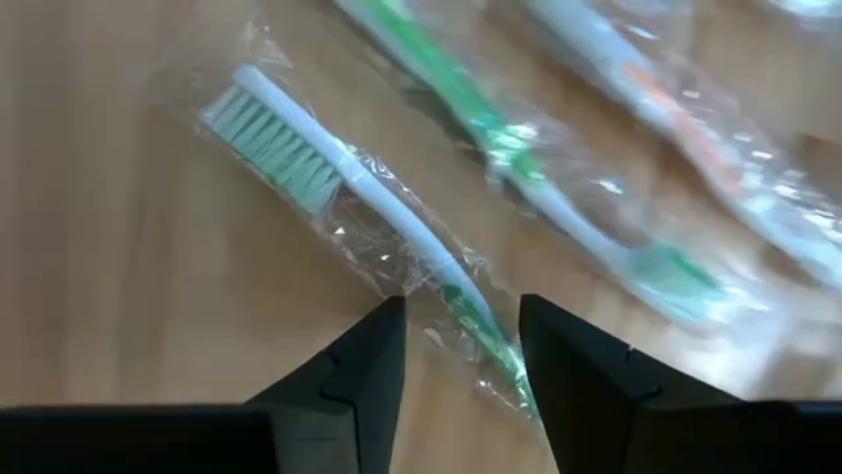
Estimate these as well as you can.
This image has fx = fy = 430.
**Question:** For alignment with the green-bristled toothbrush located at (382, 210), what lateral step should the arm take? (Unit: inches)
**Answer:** It's 0.9 in to the left.

